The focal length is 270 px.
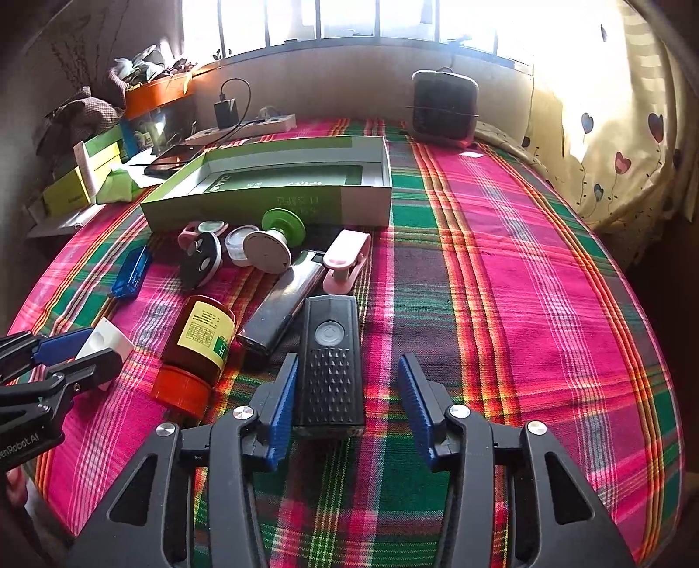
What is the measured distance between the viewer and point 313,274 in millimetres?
161

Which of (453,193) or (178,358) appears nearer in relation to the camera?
(178,358)

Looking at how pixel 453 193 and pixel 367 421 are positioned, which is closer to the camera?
pixel 367 421

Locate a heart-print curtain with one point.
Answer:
(612,144)

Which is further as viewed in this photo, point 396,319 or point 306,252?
point 306,252

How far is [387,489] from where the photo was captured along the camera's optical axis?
0.087 metres

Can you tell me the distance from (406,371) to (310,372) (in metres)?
0.038

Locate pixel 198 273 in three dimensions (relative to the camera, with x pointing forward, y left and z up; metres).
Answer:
(0.157, 0.097, 0.013)

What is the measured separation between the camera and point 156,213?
20.4 centimetres

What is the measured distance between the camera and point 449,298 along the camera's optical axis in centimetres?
15.6

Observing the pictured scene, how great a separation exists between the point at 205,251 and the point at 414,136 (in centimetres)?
39.1

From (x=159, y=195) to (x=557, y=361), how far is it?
372 mm

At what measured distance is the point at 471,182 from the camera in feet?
0.907

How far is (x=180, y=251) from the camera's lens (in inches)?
7.77

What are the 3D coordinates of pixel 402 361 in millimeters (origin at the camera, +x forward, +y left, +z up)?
(108, -23, -29)

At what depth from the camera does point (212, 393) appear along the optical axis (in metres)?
0.115

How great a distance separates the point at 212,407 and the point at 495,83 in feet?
2.431

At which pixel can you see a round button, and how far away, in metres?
(330, 333), 0.115 metres

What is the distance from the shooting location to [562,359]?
119 mm
